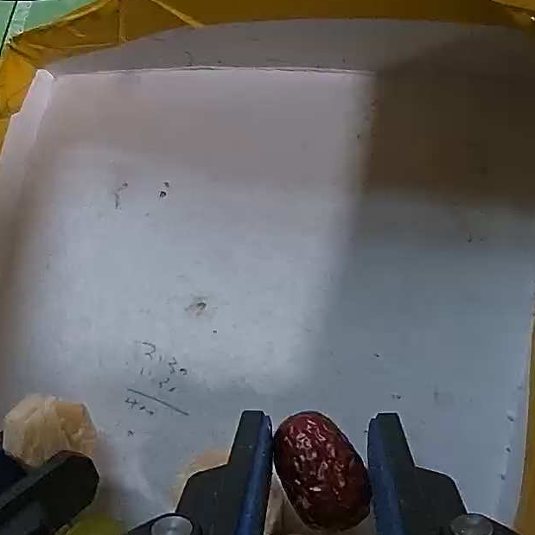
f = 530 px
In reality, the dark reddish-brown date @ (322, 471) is 0.019 m wide.
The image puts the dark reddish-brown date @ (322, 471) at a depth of 0.115 m.
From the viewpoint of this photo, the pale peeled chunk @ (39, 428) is 0.134 m away.
